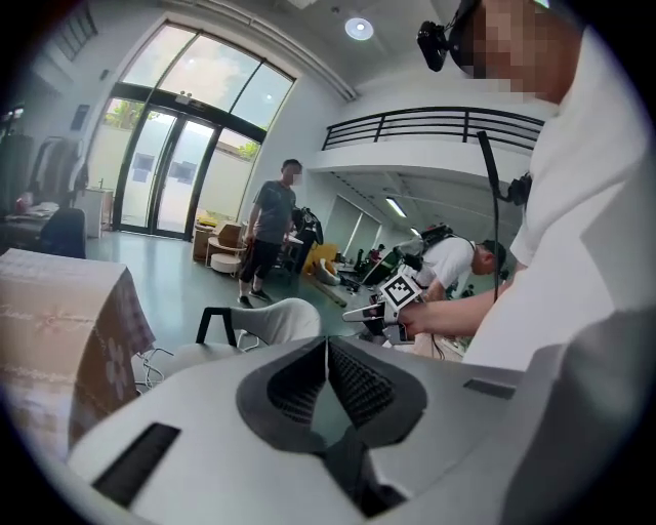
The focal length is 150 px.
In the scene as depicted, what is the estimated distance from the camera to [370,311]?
0.348 m

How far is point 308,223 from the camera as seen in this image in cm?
279.1

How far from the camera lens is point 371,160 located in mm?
2268

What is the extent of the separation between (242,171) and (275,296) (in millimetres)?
2788

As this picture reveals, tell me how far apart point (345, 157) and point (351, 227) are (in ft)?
9.043

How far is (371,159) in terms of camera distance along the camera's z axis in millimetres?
2269

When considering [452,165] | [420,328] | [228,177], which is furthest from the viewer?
[228,177]

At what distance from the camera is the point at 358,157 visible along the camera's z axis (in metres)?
2.455

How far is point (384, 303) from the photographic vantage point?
1.081 feet

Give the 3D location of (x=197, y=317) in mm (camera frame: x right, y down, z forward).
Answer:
(-1202, 519, 1137)

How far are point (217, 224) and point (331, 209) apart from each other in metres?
2.977

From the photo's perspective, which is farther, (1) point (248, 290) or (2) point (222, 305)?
(1) point (248, 290)

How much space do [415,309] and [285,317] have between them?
19.50 inches

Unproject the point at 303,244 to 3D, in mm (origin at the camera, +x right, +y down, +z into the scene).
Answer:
(-438, -316, 2867)

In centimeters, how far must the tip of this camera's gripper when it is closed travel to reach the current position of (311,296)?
250.7

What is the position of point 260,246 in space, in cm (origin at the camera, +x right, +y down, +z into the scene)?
(-70.7, -15.8, 157.0)

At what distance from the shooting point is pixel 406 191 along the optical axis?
9.932 ft

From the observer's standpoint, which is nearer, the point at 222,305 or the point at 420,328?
the point at 420,328

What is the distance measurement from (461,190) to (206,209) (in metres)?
4.885

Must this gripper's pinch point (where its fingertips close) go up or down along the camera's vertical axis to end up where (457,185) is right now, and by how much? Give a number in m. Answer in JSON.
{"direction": "up", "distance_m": 1.329}

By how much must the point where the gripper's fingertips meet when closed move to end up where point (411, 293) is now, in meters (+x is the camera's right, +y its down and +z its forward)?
(0.170, 0.015, 0.190)

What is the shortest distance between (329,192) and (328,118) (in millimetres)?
2013

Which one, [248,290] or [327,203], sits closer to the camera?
[248,290]

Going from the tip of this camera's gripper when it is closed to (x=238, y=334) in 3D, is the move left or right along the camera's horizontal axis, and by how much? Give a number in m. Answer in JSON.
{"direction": "left", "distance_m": 0.798}

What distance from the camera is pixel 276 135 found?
2725 millimetres

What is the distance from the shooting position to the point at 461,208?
2.404 meters

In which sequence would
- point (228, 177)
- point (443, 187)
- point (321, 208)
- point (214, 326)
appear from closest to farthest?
point (214, 326)
point (443, 187)
point (228, 177)
point (321, 208)
